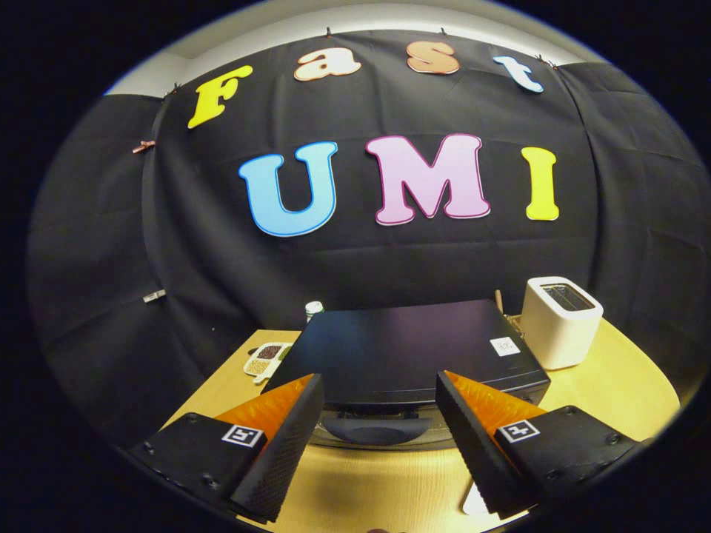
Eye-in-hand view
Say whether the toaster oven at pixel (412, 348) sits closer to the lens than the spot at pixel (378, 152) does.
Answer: yep
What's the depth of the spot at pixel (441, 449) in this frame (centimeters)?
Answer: 24.0cm
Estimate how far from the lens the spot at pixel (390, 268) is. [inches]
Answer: 29.3in
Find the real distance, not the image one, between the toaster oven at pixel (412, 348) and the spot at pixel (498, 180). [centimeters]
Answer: 67.7cm
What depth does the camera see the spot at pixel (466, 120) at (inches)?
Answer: 23.1in
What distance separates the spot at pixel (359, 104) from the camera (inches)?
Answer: 24.0in
